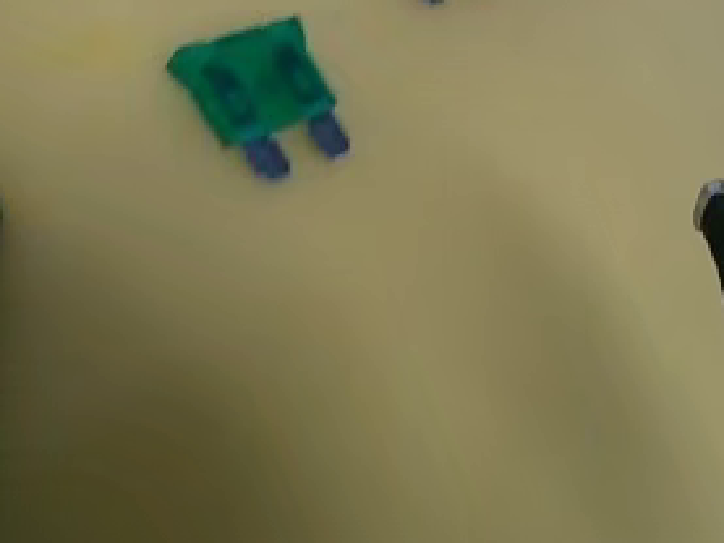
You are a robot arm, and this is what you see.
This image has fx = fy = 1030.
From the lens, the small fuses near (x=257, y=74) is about 0.125 m away.
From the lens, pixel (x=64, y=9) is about 0.112 m away.
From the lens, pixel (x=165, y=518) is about 0.098 m away.
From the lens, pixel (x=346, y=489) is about 0.103 m away.
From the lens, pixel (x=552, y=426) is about 0.115 m away.
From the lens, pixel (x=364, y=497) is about 0.104 m away.
